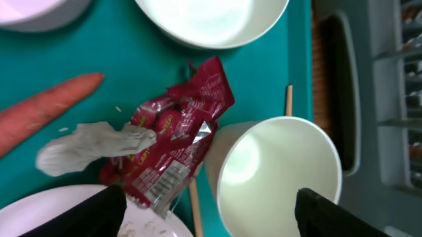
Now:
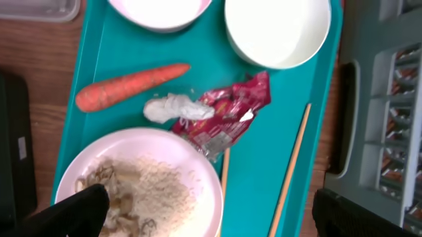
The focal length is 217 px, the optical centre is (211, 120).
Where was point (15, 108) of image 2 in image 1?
out of view
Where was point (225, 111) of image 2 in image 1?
[173, 128]
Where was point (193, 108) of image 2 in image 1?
[119, 140]
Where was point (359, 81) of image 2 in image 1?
[350, 39]
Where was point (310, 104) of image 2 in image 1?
[290, 87]
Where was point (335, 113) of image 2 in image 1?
[325, 88]
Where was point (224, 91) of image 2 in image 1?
[164, 100]
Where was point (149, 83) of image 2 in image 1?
[40, 118]
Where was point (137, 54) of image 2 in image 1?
[12, 75]
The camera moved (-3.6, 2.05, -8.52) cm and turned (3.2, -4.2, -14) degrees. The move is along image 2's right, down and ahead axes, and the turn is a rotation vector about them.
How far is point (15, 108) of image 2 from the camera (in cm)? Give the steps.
In image 1: out of view, so can't triangulate
Depth by eye ≈ 22.0 cm
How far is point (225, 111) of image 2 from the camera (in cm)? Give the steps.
In image 1: (173, 128)
Lens distortion: small
Without the rotation = (173, 128) rotated by (-3.2, 4.2, 14) degrees = (187, 132)
Shift in x = 187 - 225 = -38 px
Pixels from centre = 187 - 211 = -24 px
Depth = (focal length × move right - pixels from centre × move ahead) / shift = (217 × (-3.6) - (-24) × (-8.52)) / (-38) = (-781.2 - 204.48) / (-38) = -985.68 / (-38) = 25.9 cm
